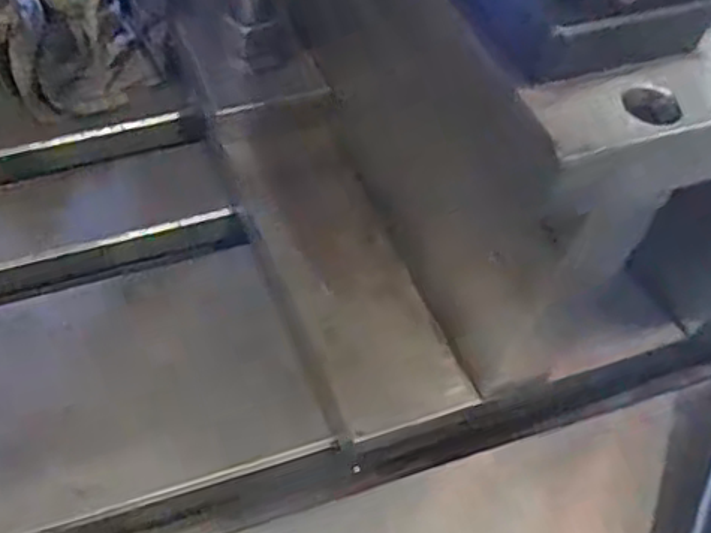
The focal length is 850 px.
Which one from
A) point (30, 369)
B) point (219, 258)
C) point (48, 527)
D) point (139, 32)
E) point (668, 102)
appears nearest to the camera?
point (668, 102)

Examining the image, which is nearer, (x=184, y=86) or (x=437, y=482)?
(x=437, y=482)

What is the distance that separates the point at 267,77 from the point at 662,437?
0.331 m

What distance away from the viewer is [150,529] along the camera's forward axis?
442mm

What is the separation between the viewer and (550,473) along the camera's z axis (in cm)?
48.4

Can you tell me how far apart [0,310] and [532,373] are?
1.044 ft

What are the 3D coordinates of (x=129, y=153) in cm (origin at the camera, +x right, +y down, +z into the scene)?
(-16.5, -8.2, 60.1)

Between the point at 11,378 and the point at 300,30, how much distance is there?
29.7cm

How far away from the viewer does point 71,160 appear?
1.911ft

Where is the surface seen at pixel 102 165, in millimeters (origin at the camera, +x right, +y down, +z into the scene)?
(-182, -73, 592)

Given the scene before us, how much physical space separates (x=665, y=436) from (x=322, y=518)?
212mm

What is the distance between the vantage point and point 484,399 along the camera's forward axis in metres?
0.488

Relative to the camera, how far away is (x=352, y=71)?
0.572 meters

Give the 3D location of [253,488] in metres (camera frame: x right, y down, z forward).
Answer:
(-0.057, 0.122, 0.464)

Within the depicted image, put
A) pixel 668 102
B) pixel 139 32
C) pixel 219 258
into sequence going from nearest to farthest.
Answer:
pixel 668 102, pixel 219 258, pixel 139 32

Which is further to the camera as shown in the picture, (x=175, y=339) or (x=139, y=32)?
(x=139, y=32)

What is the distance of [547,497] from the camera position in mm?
476

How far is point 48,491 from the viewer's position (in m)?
0.442

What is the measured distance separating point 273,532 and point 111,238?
22.9 cm

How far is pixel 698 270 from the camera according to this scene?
50.2 cm

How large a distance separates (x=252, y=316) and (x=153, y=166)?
15.3cm

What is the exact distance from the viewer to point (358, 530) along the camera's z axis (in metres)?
0.451

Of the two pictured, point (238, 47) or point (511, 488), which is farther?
point (238, 47)
